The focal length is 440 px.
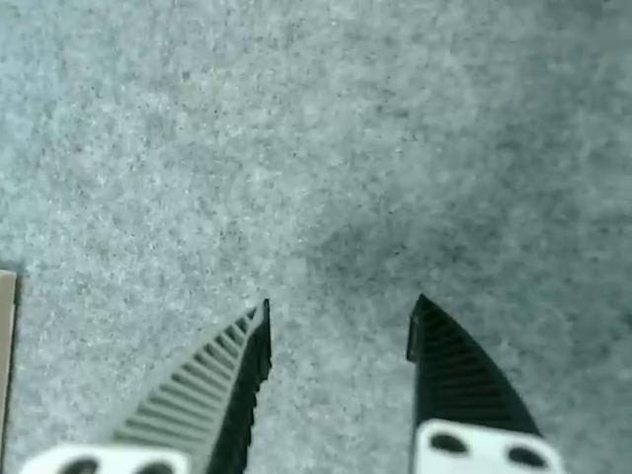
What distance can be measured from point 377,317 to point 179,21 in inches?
5.01

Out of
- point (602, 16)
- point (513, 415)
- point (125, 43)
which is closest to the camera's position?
point (513, 415)

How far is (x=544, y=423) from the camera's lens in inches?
5.71

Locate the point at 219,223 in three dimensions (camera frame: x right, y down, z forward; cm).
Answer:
(-3.4, -0.5, 16.2)

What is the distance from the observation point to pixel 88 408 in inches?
7.07

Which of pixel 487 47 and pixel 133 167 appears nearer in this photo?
pixel 487 47

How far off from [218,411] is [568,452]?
12.2 centimetres

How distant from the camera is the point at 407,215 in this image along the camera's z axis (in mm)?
148

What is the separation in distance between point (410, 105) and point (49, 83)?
0.451ft

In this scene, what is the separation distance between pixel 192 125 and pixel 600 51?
135 mm

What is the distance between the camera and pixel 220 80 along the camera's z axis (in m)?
0.160

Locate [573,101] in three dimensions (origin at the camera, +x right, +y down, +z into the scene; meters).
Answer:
(0.079, -0.041, 0.137)

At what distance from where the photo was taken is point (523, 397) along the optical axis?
0.479ft

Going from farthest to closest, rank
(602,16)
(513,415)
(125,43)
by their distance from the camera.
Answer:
(125,43), (602,16), (513,415)

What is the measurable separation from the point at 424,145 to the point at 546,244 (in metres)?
0.049

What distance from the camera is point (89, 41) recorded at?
16.9cm

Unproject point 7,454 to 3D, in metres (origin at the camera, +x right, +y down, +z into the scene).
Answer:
(-0.128, 0.091, 0.184)

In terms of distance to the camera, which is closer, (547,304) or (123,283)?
(547,304)

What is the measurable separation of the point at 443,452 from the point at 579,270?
0.092 m

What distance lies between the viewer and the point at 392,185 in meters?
0.149

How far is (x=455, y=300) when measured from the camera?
147 mm

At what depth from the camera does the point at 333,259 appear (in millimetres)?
154
